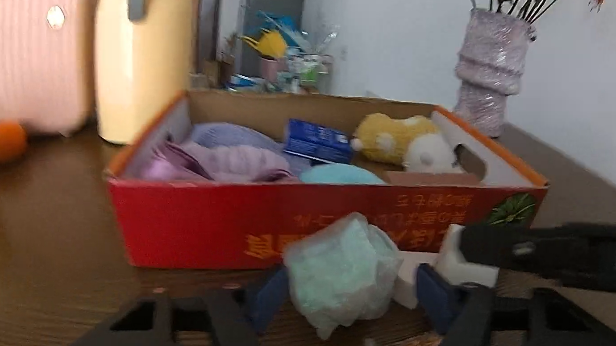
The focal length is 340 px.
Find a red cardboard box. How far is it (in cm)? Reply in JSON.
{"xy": [175, 224], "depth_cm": 18.0}
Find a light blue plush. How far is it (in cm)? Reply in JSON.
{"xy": [328, 172], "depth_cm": 27.4}
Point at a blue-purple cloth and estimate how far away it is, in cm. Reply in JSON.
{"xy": [204, 134], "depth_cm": 30.1}
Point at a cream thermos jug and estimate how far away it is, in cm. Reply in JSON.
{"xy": [143, 29], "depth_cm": 29.9}
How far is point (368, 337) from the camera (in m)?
0.182
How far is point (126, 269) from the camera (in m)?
0.190
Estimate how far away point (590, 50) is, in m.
0.536
